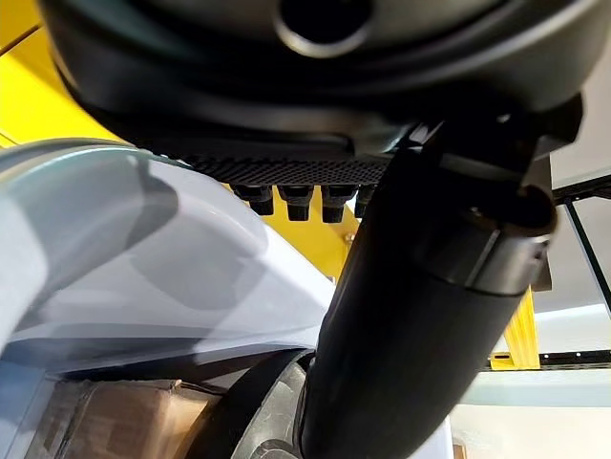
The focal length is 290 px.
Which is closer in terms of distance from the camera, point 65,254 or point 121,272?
point 65,254

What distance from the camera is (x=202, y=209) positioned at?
11.0 centimetres

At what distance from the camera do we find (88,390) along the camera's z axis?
21.8 centimetres

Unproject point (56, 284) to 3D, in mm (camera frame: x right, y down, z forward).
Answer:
(-104, 17, 115)

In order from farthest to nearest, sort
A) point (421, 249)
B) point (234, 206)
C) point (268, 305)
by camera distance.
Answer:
point (268, 305), point (234, 206), point (421, 249)

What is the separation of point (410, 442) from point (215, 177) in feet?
0.296

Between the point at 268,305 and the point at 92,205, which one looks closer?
the point at 92,205

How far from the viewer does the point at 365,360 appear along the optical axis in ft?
0.229

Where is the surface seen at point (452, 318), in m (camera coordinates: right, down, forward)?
(0.027, 0.016, 0.059)

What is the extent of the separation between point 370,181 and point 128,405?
0.213 meters

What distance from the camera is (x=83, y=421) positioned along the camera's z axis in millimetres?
208

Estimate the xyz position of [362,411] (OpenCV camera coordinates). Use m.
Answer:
(0.011, 0.044, 0.074)

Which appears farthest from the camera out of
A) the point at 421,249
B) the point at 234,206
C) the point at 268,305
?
the point at 268,305

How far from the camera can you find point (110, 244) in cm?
10.4

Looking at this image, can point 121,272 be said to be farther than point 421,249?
Yes

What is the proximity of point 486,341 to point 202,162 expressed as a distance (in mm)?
79

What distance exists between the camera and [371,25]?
0.137ft

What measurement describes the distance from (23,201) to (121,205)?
2.5 cm

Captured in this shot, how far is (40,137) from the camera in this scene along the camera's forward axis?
0.911 ft

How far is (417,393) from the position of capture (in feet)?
0.225

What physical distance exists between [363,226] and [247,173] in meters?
0.036

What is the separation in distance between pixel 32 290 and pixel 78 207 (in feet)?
0.080

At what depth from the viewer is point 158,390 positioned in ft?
0.590
